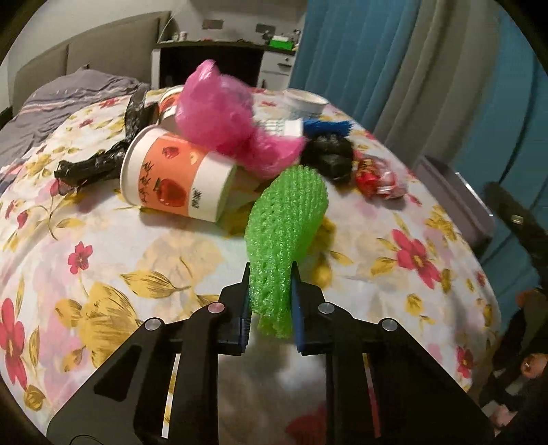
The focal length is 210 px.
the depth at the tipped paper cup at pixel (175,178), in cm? ~13.6 centimeters
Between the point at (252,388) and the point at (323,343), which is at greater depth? the point at (252,388)
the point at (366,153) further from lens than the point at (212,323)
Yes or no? yes
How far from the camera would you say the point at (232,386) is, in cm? ~9.3 centimeters
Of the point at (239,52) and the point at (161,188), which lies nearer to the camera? the point at (161,188)
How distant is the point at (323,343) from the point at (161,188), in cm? ~14.1 centimeters
